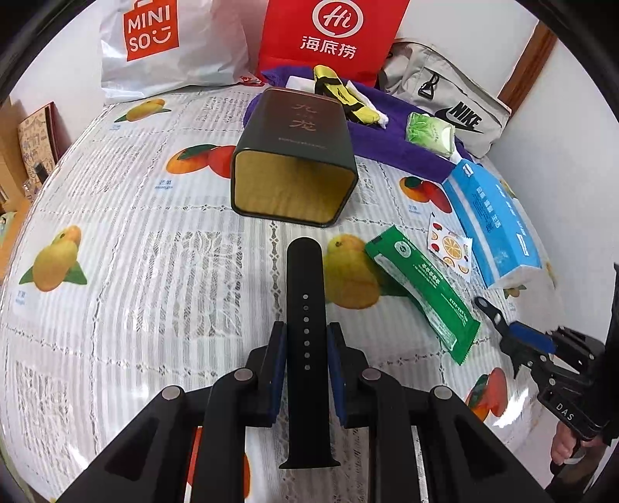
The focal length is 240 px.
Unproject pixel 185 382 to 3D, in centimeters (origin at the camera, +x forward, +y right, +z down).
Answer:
(11.2, -6.8, 6.4)

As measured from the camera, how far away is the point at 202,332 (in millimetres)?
128

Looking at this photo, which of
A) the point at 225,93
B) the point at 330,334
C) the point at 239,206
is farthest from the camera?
the point at 225,93

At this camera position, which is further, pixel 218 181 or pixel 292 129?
pixel 218 181

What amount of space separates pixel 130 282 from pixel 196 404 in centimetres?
10.9

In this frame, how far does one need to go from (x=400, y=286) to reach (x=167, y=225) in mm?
186

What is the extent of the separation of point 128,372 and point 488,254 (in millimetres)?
332

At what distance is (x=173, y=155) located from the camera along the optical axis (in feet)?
0.623

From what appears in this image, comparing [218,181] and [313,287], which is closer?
[313,287]

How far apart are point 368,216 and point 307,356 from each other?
0.465 feet

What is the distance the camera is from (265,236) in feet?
0.559

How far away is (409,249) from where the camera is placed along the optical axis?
0.197 meters

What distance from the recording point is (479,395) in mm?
145

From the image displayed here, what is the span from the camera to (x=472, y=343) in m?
0.162

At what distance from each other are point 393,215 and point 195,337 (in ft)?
0.653

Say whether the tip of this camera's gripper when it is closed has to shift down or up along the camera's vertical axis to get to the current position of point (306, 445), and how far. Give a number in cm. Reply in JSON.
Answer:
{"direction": "down", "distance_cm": 5.1}

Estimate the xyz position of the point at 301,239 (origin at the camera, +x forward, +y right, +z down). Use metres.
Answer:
(0.142, -0.002, -0.018)

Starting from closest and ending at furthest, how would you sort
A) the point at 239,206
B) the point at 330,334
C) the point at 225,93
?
the point at 330,334 < the point at 239,206 < the point at 225,93

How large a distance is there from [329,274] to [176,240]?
11.2 centimetres

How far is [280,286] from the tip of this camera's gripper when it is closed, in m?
0.037

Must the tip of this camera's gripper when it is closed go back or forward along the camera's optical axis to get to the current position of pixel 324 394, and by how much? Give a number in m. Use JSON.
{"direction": "back", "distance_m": 0.027}

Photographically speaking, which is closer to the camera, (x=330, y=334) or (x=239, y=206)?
(x=330, y=334)

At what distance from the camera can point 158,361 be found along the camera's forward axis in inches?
4.41

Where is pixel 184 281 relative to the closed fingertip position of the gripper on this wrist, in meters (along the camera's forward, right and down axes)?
(0.009, -0.078, -0.027)

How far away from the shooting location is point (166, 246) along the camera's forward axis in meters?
0.147

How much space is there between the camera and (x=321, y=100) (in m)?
0.177

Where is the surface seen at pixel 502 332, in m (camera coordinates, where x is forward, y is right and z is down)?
(0.150, 0.172, 0.055)
